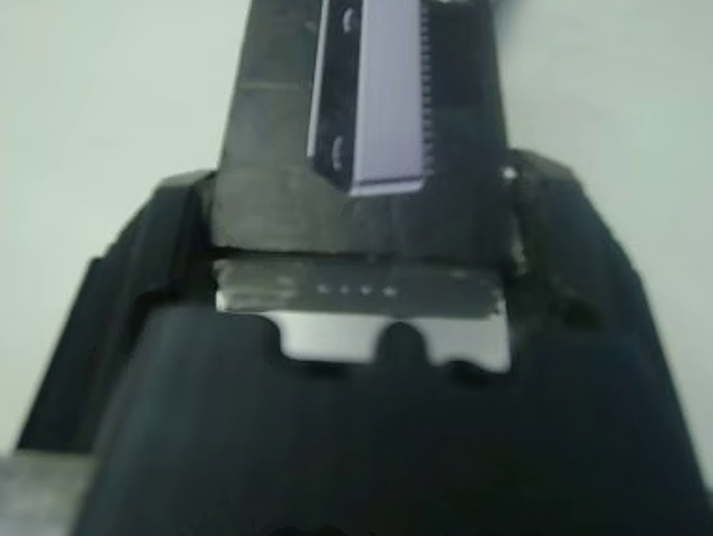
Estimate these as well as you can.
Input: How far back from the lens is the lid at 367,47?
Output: Approx. 4.5 in
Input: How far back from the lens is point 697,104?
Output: Approx. 9.0 in
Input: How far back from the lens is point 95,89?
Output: Approx. 8.7 in
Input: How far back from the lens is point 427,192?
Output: Approx. 3.9 in
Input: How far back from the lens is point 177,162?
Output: Approx. 7.9 in
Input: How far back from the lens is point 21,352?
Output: Approx. 6.4 in
